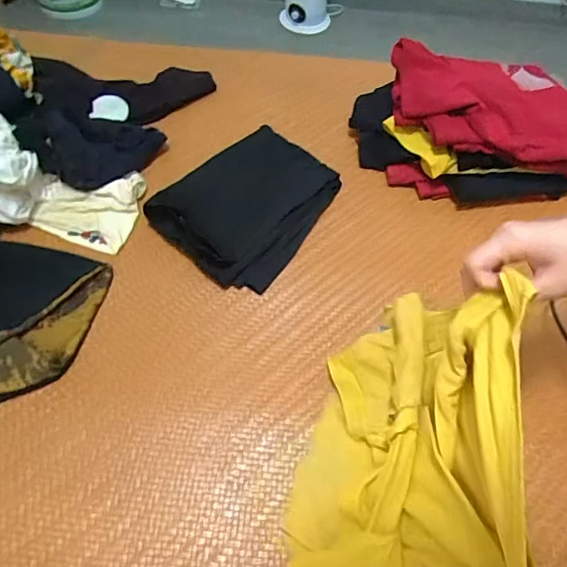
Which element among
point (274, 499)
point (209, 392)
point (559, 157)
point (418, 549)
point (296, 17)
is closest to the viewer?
point (418, 549)

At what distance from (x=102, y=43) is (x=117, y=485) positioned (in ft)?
2.466

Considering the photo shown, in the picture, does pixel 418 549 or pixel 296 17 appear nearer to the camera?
pixel 418 549

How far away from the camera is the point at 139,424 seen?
56.6 cm

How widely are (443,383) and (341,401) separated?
0.156m

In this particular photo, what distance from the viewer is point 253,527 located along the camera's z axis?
51.7 cm

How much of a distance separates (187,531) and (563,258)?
1.436ft

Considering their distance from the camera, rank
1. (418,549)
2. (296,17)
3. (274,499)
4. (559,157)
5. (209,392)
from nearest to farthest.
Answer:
(418,549), (274,499), (209,392), (559,157), (296,17)

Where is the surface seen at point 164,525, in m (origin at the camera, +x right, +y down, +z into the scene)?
(-0.117, 0.240, 0.521)

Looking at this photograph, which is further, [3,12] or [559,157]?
[3,12]

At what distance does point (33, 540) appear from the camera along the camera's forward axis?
0.512 m

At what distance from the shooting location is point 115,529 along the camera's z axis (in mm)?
520

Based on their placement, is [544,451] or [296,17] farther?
[296,17]

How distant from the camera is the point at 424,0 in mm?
1860

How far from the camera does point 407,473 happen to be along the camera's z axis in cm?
45.3

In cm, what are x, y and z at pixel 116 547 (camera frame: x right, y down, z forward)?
(-16.1, 25.5, 51.2)

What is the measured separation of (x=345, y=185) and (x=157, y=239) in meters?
0.281

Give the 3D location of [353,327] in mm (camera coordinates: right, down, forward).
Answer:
(90, 56, 628)

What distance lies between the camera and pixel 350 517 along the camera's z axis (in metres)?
0.469

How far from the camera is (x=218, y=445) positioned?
21.86 inches

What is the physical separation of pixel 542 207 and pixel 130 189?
23.84 inches

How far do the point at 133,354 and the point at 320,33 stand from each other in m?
1.678

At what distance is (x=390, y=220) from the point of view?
69.9 centimetres
